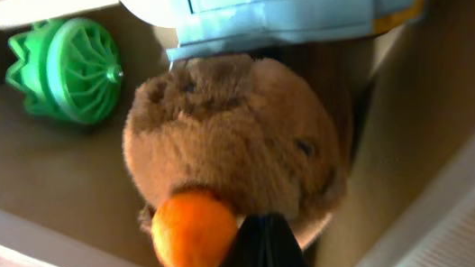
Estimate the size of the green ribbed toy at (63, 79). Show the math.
Real span ≈ 4.5 cm
Opposite edges: (60, 120), (68, 19)
Span in pixels = sqrt((68 - 60)^2 + (120 - 19)^2) = 101 px
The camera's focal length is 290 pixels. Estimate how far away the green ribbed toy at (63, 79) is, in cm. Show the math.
Distance from the camera = focal length * real span / span in pixels = 290 * 4.5 / 101 = 12.9 cm
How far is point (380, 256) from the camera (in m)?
0.089
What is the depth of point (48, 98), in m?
0.125
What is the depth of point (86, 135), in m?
0.147
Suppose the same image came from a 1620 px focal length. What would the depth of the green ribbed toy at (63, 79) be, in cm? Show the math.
Distance from the camera = focal length * real span / span in pixels = 1620 * 4.5 / 101 = 72.2 cm
